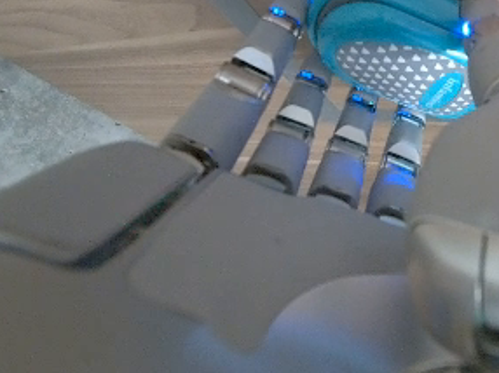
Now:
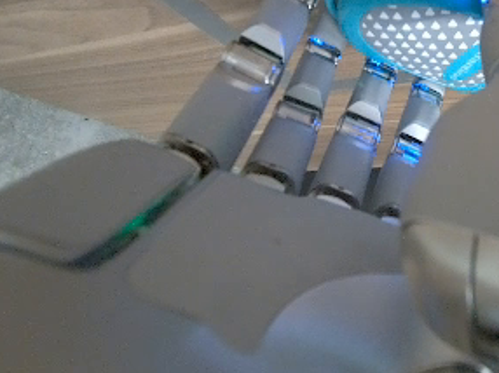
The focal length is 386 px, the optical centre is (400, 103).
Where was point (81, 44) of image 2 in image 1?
[125, 40]
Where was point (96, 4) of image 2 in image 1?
out of view
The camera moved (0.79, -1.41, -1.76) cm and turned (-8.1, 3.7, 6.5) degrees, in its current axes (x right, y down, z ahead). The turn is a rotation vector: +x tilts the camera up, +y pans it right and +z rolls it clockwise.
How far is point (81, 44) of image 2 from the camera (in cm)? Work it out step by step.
Match in image 1: (125, 40)
Lens distortion: small
Without the rotation = (125, 40) rotated by (8.1, -3.7, -6.5) degrees = (68, 14)
Parallax in y = 14 - 44 = -30 px
Pixels from centre = 14 - 103 = -89 px
Depth = (focal length · move down - pixels from centre · move ahead) / parallax = (386 · (-1.41) - (-89) · (-1.76)) / (-30) = (-544.26 - 156.64) / (-30) = -700.9 / (-30) = 23.4 cm
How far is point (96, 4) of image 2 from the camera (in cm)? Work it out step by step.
Match in image 1: out of view, so can't triangulate
Estimated depth ≈ 19.5 cm
